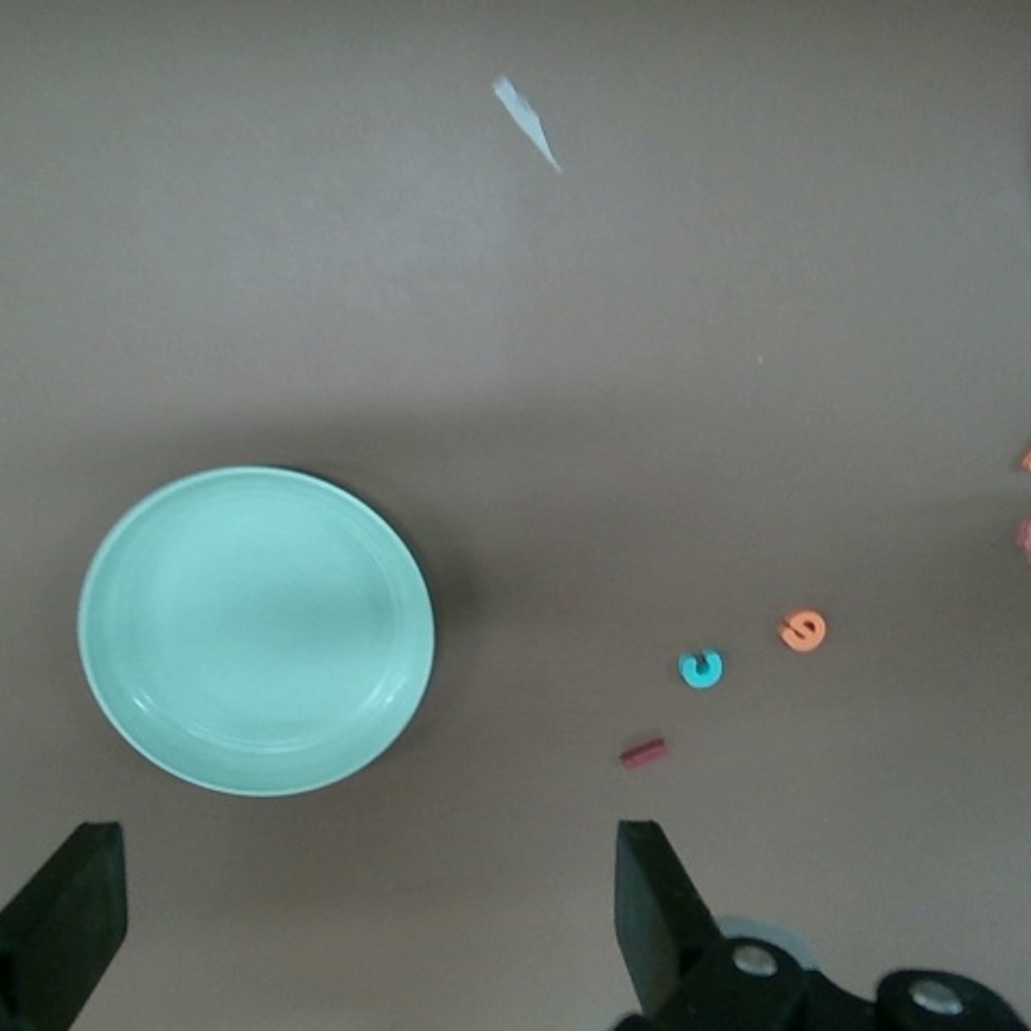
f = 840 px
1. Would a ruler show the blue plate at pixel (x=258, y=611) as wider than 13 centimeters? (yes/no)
Yes.
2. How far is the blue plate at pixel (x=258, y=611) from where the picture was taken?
The camera is 486 millimeters from the blue plate at pixel (x=258, y=611).
